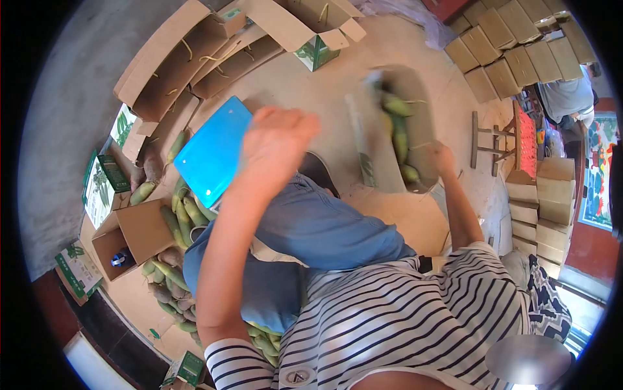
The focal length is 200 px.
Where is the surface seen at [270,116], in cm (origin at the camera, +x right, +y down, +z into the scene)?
(-6.1, -8.6, 21.5)

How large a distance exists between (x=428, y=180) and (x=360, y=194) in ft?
0.900

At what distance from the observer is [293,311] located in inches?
13.73

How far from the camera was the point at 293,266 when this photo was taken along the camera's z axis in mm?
451

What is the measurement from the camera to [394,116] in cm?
59.4

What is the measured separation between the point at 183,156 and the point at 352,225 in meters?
0.606

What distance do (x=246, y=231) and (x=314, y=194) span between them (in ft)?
0.479

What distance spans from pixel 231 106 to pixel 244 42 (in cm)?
23.3

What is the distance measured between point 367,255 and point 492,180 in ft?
3.313

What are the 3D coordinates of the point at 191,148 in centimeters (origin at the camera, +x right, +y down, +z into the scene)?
(-45.4, -14.4, 56.9)

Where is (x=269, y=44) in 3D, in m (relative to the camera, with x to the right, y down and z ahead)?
(-0.218, -0.594, 0.630)

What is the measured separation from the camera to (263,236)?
0.286m

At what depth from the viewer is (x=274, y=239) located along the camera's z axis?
0.976 feet

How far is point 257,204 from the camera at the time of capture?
20.9 cm

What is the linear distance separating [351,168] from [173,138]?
0.749 metres

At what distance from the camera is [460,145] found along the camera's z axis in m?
0.793

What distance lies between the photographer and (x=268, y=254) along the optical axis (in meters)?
0.749

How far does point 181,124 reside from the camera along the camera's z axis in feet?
2.104
